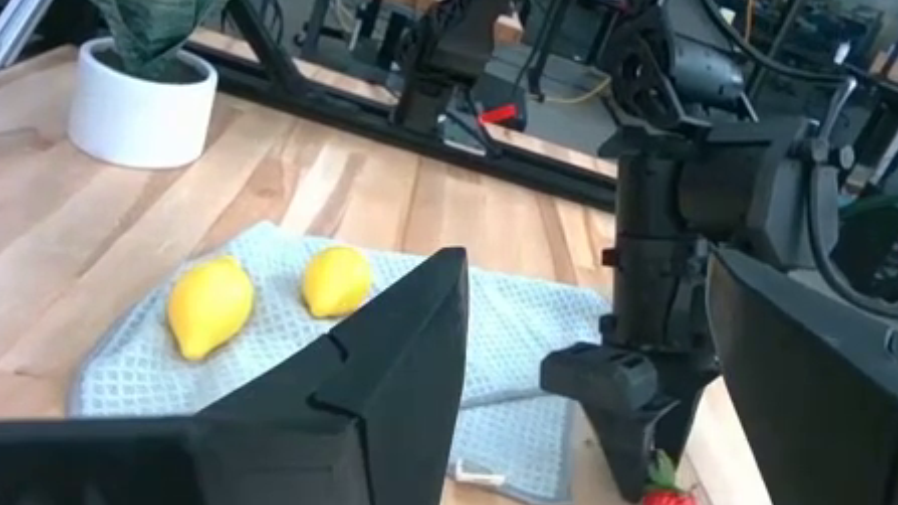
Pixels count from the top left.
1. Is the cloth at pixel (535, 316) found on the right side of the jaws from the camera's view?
No.
